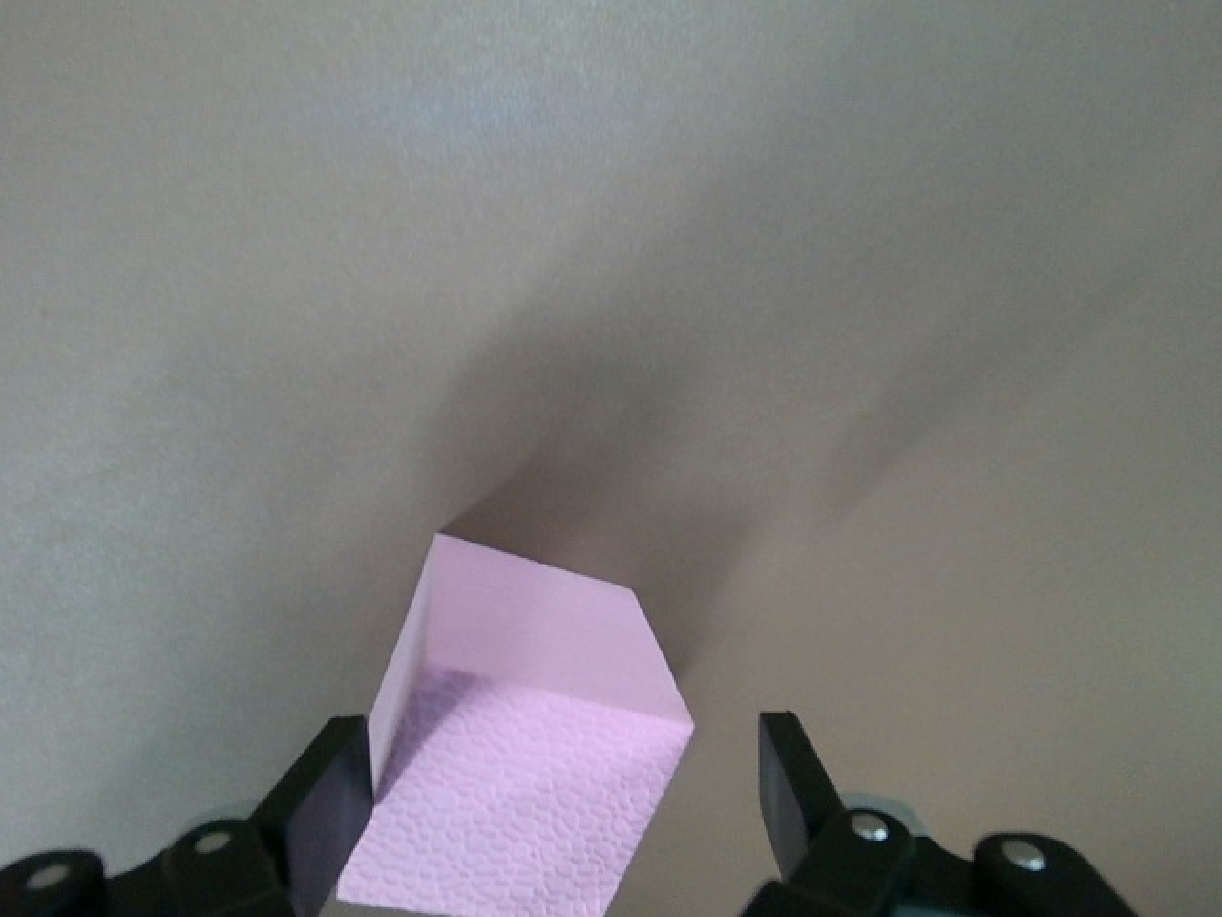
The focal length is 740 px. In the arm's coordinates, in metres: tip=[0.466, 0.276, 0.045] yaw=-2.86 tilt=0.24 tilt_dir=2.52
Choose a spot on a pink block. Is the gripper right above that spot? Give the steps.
Pink block: pixel (531, 721)
Spot straight below the gripper: (567, 730)
Offset right in the image ≈ -0.008 m
Offset up in the image ≈ 0.016 m
Image right, in the arm's axes = (cos(yaw), sin(yaw)) = (cos(-2.86), sin(-2.86)) = (-0.961, -0.278)
Image up, in the arm's axes = (-sin(yaw), cos(yaw)) = (0.278, -0.961)
Move = offset right × image right + offset up × image up = -0.008 × (-0.961, -0.278) + 0.016 × (0.278, -0.961) = (0.012, -0.013) m
Target = tip + move = (0.466, 0.276) + (0.012, -0.013) = (0.478, 0.263) m
Length of the move = √(0.012² + (-0.013)²) = 0.018 m
Lined up (within 0.02 m)? 0.018 < 0.02, so yes
